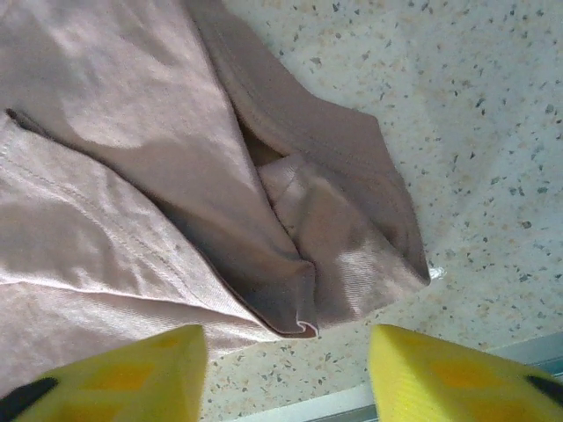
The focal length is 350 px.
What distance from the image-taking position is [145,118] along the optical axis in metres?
0.144

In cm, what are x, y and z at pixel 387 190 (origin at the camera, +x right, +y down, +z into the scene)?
(4.4, -1.0, 14.6)

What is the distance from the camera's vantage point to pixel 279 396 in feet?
0.566

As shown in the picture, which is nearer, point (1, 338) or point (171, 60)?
point (171, 60)

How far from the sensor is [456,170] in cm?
14.7

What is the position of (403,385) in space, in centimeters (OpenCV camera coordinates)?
(2.5, 3.5, 7.0)

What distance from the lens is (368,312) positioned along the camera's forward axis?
0.146 m

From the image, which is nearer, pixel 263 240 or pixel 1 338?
pixel 263 240

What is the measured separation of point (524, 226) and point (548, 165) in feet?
0.088

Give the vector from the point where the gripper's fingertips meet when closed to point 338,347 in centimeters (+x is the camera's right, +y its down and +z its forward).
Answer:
(2.5, 2.9, 7.2)

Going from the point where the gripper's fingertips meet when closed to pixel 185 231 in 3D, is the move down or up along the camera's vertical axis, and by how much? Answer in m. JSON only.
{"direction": "up", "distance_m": 0.027}

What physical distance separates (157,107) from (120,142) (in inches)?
0.90

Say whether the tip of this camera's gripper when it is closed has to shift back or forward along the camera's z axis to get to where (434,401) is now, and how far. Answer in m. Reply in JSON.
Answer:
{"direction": "back", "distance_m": 0.036}

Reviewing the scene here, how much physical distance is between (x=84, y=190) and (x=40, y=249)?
33mm

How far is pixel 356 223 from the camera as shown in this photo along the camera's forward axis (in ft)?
0.459

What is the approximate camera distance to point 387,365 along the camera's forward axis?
7.9 cm

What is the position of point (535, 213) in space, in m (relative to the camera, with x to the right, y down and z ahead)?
(0.108, -0.001, 0.146)

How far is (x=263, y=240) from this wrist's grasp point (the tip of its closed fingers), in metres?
0.057

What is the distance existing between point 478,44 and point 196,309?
0.540 feet

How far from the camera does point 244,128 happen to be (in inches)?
5.92

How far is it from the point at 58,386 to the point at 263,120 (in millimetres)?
114

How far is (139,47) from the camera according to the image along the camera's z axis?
0.453 ft

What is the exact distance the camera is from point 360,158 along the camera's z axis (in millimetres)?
145

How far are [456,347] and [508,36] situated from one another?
0.130 meters
